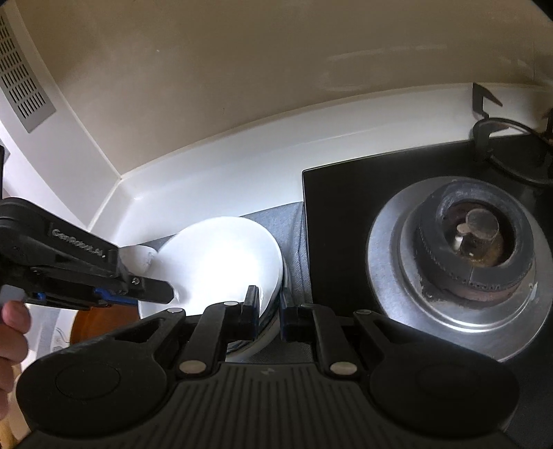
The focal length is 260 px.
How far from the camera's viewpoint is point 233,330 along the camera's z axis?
0.094 meters

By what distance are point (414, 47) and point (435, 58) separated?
1.57 inches

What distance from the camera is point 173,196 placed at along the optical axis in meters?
0.413

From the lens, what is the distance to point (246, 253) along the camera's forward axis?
0.191 metres

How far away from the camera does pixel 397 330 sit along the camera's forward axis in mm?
73

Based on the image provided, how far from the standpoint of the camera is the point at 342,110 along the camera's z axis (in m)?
0.336

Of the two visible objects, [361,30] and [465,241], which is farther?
[361,30]

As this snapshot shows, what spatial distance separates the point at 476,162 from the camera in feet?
0.782

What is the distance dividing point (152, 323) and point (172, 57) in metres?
0.364

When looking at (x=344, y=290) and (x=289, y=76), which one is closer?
(x=344, y=290)

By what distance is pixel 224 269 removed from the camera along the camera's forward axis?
0.201 meters

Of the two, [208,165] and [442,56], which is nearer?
[442,56]

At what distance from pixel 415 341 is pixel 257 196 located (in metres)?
0.287

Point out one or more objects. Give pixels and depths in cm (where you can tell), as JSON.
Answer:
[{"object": "black gas hob", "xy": [346, 235], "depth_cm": 24.6}, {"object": "vent grille", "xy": [21, 79]}, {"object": "steel burner", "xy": [467, 266], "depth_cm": 14.5}]

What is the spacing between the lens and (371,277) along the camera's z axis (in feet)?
0.678

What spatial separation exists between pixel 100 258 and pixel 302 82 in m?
0.332

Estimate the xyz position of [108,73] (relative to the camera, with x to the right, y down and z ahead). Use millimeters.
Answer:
(-262, -253, 286)

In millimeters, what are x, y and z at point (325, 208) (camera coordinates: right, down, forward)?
(57, -26, 279)
